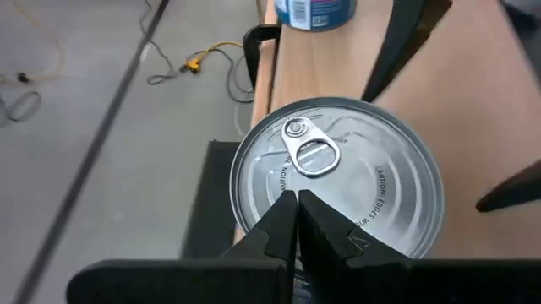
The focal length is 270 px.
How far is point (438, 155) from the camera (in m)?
0.17
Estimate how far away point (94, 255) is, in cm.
119.7
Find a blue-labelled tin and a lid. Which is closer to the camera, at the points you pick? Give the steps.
Blue-labelled tin: at (310, 15), depth ≈ 23.6 cm
Lid: at (373, 177), depth ≈ 12.1 cm
Comparison: 12.1 < 23.6
Answer: lid
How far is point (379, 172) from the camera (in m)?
0.12
